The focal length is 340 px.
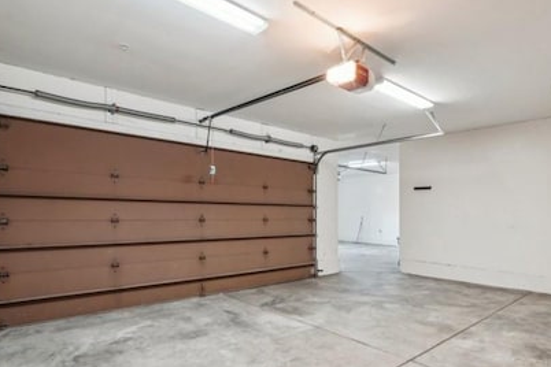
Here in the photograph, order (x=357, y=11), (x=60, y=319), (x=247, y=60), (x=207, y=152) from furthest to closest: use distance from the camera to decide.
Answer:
1. (x=207, y=152)
2. (x=60, y=319)
3. (x=247, y=60)
4. (x=357, y=11)

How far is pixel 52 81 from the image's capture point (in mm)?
4557

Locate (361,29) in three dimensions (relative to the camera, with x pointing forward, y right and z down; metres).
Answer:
(2.80, 0.73, -1.28)

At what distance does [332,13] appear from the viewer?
260cm

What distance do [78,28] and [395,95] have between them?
326cm

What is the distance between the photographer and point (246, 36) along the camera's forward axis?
312cm

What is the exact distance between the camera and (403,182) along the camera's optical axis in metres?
6.81

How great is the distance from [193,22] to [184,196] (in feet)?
9.60

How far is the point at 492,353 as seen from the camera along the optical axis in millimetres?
2672

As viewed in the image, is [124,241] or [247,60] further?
[124,241]

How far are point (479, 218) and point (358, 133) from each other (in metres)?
2.74

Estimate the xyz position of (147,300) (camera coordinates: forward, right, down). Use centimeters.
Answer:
(500, -165, 159)

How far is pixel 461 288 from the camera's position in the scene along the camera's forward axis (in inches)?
204

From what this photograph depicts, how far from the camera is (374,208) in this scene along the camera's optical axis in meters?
12.6

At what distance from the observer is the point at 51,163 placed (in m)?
4.54

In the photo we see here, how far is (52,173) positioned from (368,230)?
10.4m

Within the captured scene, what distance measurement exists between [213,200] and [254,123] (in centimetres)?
155

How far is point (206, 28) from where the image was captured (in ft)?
10.0

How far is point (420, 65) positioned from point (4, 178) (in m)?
4.56

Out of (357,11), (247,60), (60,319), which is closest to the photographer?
(357,11)

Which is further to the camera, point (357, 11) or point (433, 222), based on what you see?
point (433, 222)

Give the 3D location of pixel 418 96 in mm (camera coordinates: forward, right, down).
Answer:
(4190, 1870, -1125)

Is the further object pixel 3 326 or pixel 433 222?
pixel 433 222
